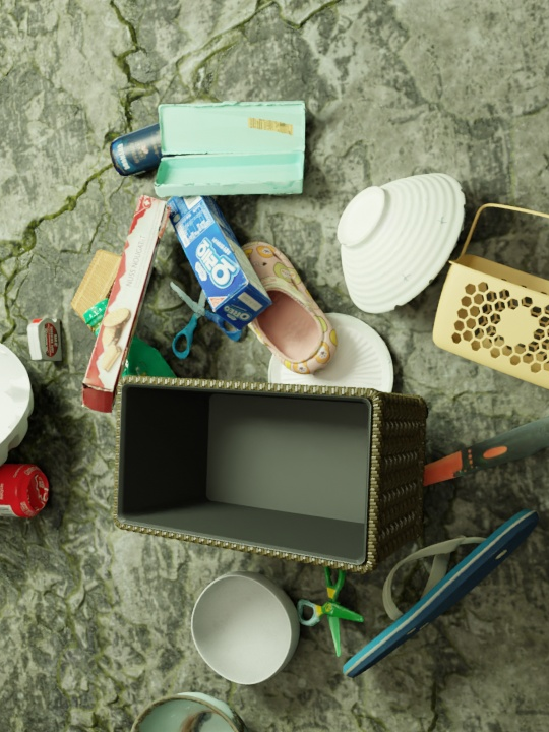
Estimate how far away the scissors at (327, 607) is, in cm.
111.2
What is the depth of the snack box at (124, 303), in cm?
115.3
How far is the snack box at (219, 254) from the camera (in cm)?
115.1
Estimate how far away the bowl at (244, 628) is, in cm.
116.0
